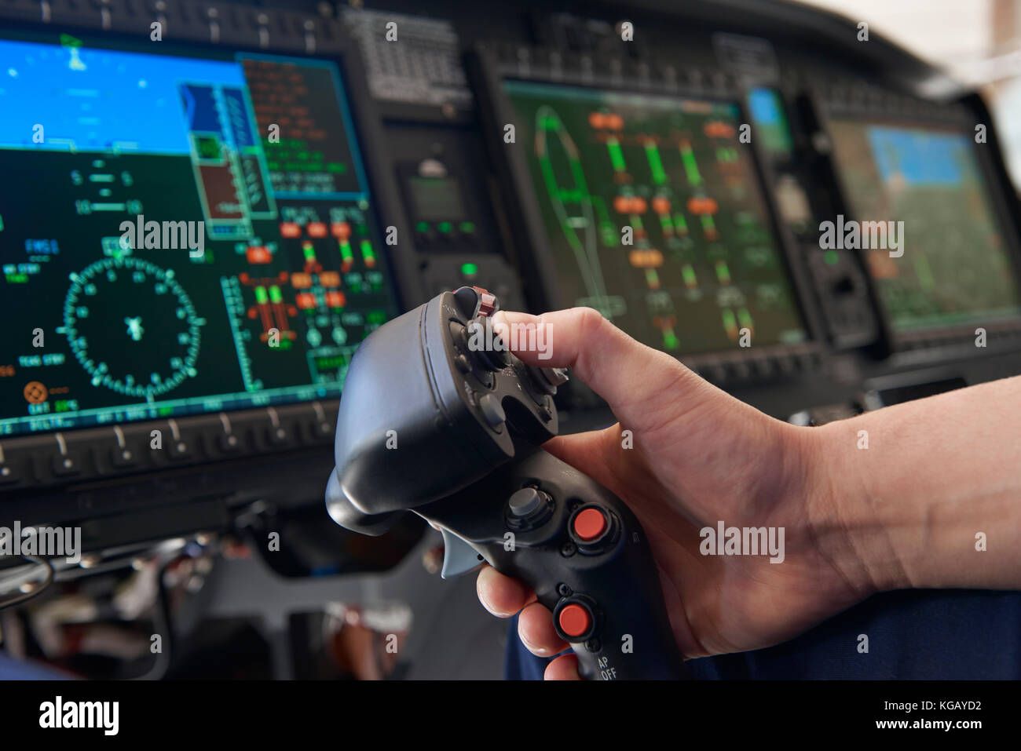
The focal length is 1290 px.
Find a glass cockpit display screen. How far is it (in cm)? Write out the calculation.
Location: (659, 214)
Edge pixels: (532, 82), (773, 343)
Size in the image = sqrt((773 - 532)^2 + (343 - 82)^2) = 355 px
Actual size: about 22.8 cm
Distance from the camera = focal length * actual size / size in the image = 1290 * 22.8 / 355 = 82.9 cm
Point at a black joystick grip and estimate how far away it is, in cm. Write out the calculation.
Location: (494, 479)
Edge pixels: (366, 339), (675, 676)
Size in the image = sqrt((675 - 366)^2 + (676 - 339)^2) = 457 px
Actual size: about 16.7 cm
Distance from the camera = focal length * actual size / size in the image = 1290 * 16.7 / 457 = 47.1 cm
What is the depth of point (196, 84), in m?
0.651
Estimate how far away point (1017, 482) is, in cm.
44.0
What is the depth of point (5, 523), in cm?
54.6
